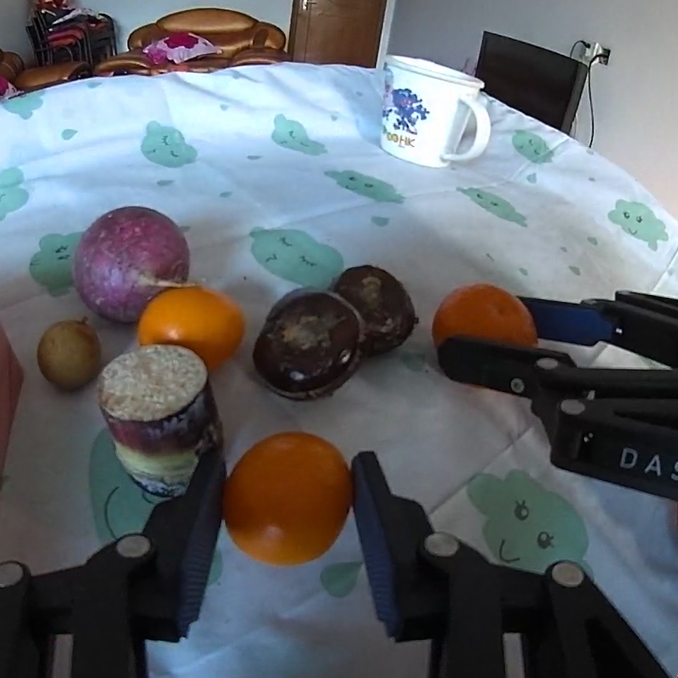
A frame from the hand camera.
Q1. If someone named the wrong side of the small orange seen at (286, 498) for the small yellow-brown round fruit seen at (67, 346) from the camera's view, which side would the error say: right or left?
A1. right

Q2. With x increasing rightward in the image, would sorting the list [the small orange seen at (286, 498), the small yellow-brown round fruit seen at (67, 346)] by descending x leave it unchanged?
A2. yes

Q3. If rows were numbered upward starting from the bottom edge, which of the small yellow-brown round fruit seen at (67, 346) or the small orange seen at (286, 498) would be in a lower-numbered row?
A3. the small orange

